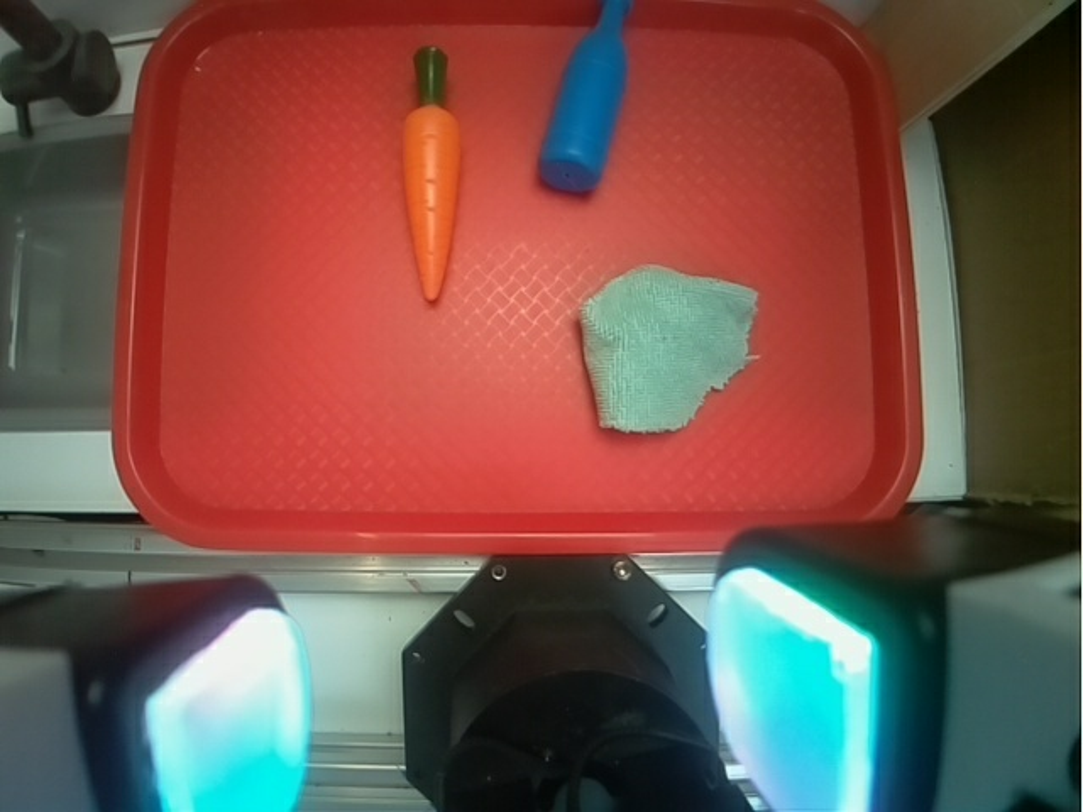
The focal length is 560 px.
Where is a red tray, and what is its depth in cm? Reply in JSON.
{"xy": [339, 459], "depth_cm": 29.4}
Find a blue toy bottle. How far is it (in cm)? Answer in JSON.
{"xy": [584, 107], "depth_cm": 27.6}
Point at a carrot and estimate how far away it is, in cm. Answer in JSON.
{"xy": [430, 176], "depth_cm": 28.4}
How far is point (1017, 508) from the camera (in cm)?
29.7
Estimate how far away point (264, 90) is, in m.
0.301
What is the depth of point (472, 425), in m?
0.297
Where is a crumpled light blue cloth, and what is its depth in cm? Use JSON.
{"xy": [662, 345], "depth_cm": 29.3}
